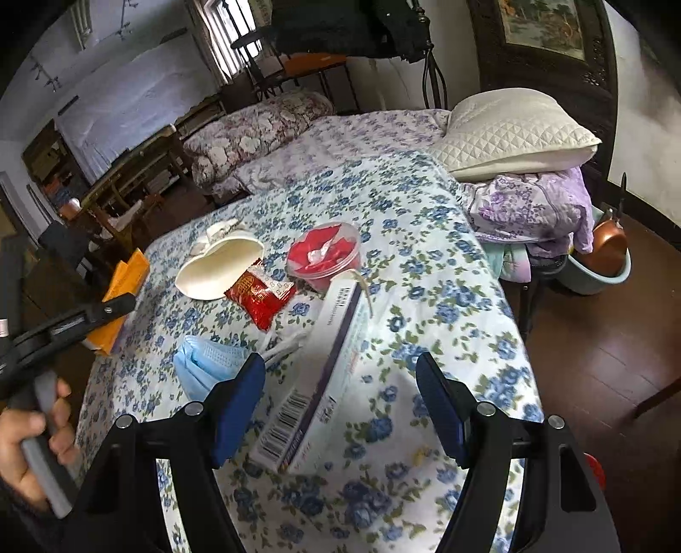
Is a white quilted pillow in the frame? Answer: yes
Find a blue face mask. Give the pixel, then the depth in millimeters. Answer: column 204, row 366, 150 millimeters
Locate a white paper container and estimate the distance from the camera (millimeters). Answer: column 219, row 266, 216 millimeters
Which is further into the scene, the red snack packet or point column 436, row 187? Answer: point column 436, row 187
